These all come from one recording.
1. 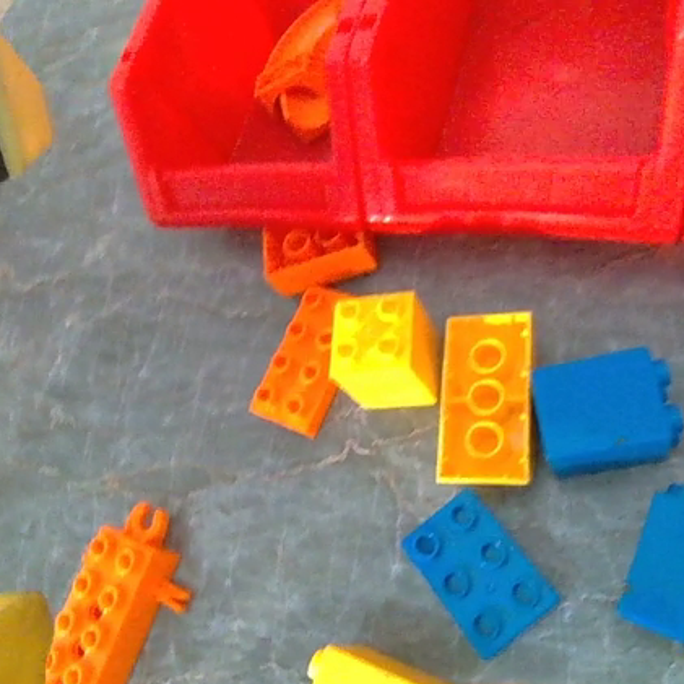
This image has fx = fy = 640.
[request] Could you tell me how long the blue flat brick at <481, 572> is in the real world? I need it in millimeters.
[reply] It comes to about 47 millimeters.
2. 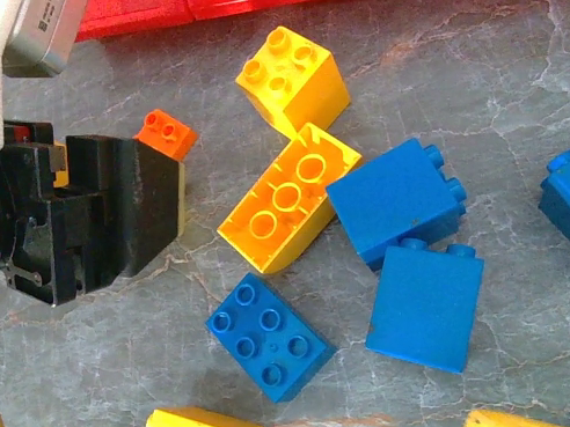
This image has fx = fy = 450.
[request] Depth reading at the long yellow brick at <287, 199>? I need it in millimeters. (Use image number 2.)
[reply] Approximately 204 millimeters.
